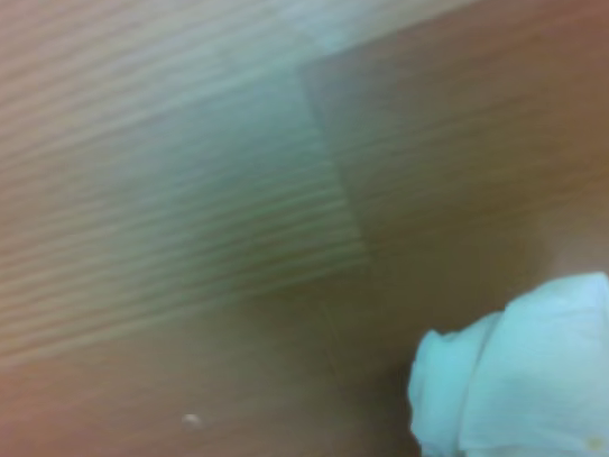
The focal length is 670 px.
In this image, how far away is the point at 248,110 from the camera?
0.128 m

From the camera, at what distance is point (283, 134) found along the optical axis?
0.129 m

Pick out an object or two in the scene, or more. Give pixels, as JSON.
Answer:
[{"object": "tissue", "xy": [537, 395]}]

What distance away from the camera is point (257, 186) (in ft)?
0.440

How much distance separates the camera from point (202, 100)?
0.128 m

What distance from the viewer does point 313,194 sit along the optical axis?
13.4cm

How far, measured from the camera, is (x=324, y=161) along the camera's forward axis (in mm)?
131

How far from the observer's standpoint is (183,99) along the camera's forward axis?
0.128 meters

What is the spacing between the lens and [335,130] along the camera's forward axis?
128mm
